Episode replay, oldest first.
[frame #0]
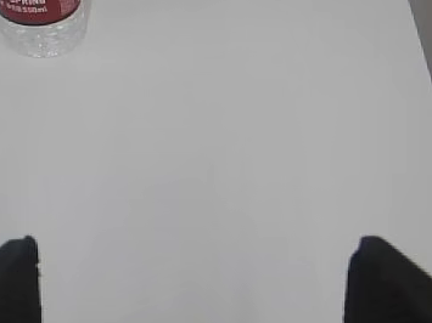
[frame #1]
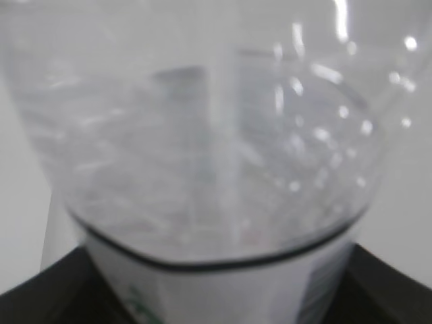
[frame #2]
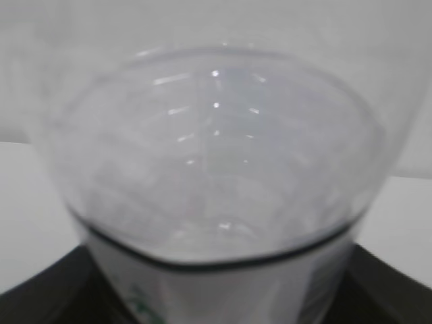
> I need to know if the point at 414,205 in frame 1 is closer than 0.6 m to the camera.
yes
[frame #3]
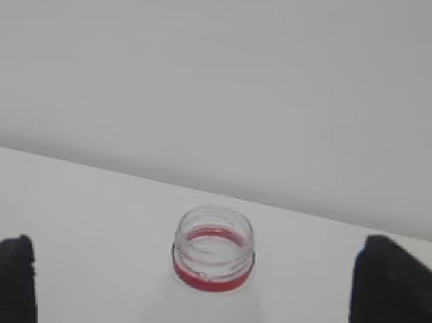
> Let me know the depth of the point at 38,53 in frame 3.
Looking through the camera, the point at 38,53 in frame 3 is about 0.573 m away.
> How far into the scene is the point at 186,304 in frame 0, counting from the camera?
The point at 186,304 in frame 0 has a depth from the camera of 0.345 m.
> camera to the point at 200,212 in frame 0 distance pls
The camera sees the point at 200,212 in frame 0 at a depth of 0.379 m.
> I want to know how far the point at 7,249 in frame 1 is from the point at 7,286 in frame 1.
The distance from the point at 7,249 in frame 1 to the point at 7,286 in frame 1 is 0.036 m.
